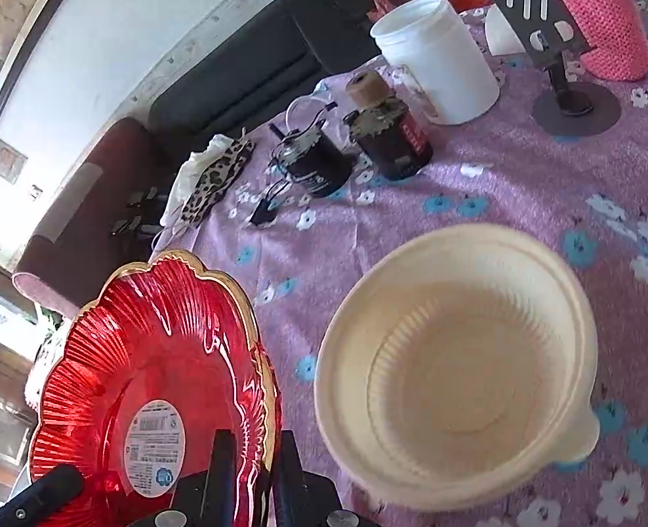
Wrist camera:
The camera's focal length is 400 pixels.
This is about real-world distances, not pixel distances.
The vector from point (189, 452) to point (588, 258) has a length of twenty-three centimetres.
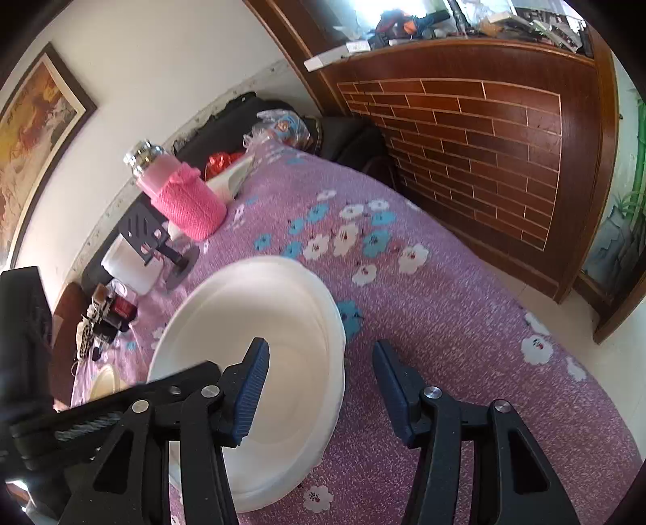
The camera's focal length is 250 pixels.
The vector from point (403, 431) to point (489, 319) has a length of eight centimetres.
